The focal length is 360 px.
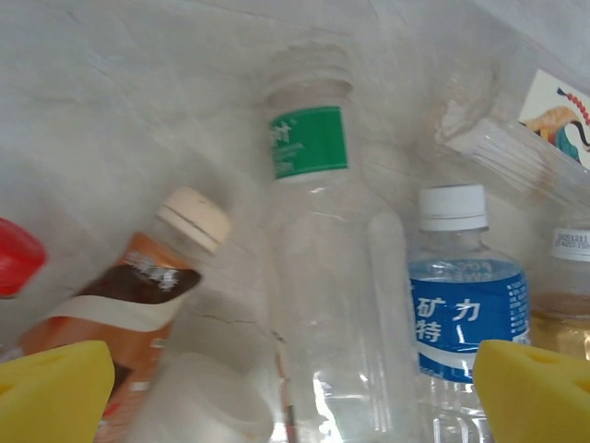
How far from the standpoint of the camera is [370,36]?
0.653ft

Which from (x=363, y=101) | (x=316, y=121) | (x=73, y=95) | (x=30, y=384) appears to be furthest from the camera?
(x=363, y=101)

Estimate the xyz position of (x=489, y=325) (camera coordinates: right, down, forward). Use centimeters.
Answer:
(8.7, 4.4, 15.5)

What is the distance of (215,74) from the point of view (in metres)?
0.18

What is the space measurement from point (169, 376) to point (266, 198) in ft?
0.32

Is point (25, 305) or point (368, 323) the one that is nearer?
point (368, 323)

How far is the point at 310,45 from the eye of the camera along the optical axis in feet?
0.63

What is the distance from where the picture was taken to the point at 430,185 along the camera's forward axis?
0.21 m

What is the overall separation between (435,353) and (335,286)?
0.185ft

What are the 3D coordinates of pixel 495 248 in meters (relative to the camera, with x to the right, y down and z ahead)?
(0.130, 0.016, 0.228)

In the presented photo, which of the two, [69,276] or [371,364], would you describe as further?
[69,276]

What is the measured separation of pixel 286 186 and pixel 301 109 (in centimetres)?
3.4

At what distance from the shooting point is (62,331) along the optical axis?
0.443ft

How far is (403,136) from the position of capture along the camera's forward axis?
0.21m

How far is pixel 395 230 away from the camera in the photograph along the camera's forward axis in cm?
16.5

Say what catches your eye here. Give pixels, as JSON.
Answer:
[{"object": "green-labelled bottle", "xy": [318, 277]}]

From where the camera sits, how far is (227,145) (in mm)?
188

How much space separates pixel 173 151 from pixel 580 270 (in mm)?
226
